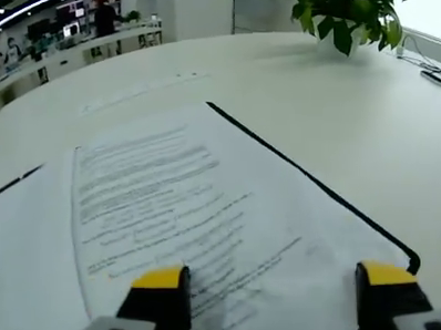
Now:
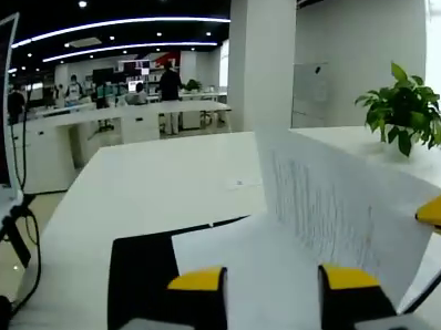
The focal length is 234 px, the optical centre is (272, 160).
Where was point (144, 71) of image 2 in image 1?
[78, 12]
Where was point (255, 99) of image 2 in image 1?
[189, 17]
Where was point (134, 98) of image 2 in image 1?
[69, 41]
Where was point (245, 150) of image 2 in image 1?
[129, 65]
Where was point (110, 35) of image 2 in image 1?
out of view
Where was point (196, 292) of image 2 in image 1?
on the gripper
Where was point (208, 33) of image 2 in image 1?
out of view
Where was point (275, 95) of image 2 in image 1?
[211, 12]
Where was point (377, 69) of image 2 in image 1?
out of view
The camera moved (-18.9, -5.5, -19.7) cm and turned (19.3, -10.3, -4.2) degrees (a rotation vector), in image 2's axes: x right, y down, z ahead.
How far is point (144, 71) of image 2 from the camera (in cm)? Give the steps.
Same point in image 1: (78, 12)
Lens distortion: too large to triangulate
Estimated depth ≈ 414.2 cm
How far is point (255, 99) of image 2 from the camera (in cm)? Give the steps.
Same point in image 1: (189, 17)
Lens distortion: too large to triangulate
Estimated depth ≈ 287.0 cm
